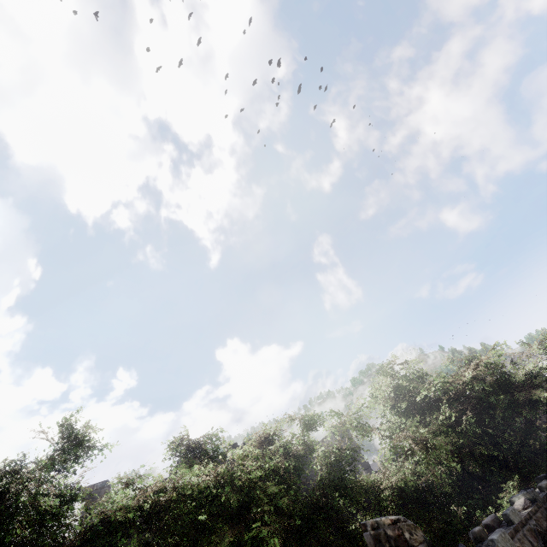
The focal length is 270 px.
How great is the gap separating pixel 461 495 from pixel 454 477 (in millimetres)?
701

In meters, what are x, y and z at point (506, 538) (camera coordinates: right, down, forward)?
(5.81, 6.60, 6.82)

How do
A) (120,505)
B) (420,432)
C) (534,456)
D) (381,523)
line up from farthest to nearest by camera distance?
(534,456)
(420,432)
(120,505)
(381,523)

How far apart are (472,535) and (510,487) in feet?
18.1

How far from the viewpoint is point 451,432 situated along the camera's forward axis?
11.3 m

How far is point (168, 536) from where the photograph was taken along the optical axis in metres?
6.73

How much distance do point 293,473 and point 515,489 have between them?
8.98 metres

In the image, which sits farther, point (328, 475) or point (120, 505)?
point (328, 475)

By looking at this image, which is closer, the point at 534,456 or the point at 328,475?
the point at 328,475

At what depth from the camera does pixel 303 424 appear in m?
12.3

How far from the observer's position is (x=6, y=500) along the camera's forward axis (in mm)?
6277

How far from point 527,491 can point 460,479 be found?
538cm

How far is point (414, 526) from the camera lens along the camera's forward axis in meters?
5.59

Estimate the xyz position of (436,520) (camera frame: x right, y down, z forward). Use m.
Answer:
(6.66, 10.12, 11.19)

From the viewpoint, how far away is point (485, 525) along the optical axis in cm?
770

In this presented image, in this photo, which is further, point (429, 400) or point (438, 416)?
point (429, 400)

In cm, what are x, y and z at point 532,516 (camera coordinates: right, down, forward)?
(740, 696, 782)

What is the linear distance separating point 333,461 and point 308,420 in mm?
2669

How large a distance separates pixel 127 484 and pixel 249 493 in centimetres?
451

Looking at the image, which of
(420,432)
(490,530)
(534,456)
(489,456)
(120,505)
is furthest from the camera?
(489,456)

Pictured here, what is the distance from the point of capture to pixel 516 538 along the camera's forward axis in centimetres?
701

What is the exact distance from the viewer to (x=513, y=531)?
713 centimetres

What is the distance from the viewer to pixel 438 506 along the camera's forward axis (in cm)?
1325
